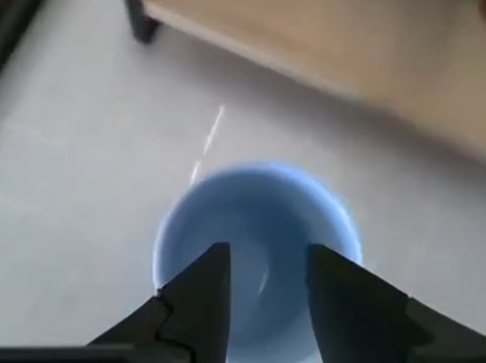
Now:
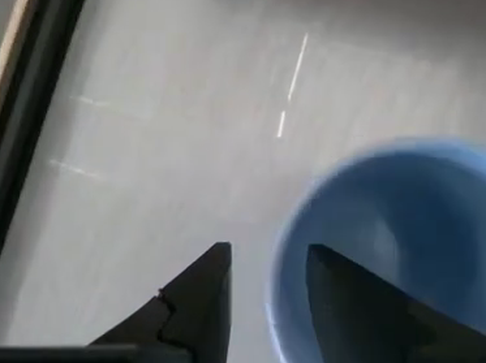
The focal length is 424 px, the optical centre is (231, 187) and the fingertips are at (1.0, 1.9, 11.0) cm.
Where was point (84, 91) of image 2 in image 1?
[9, 114]
